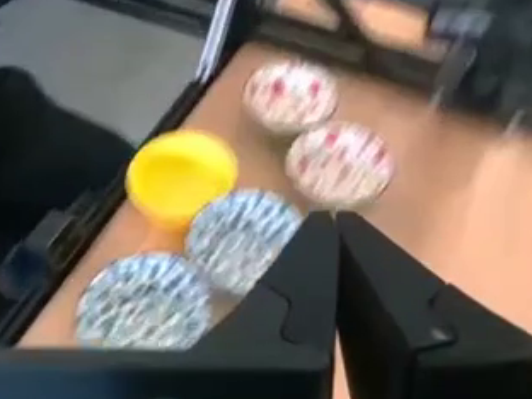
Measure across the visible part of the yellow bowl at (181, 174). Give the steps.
True span ≈ 13.3 cm
Opposite edges: (138, 209), (220, 140)
Span in pixels = √((220 - 138)² + (209 - 140)²) = 107 px
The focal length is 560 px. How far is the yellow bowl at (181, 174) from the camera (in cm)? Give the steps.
Distance = focal length · true span / span in pixels = 560 · 13.3 / 107 = 69.6 cm
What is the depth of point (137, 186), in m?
0.641
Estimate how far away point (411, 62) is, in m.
0.837
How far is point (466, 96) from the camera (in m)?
0.784
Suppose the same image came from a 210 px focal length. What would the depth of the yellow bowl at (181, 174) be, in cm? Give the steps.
Distance = focal length · true span / span in pixels = 210 · 13.3 / 107 = 26.1 cm
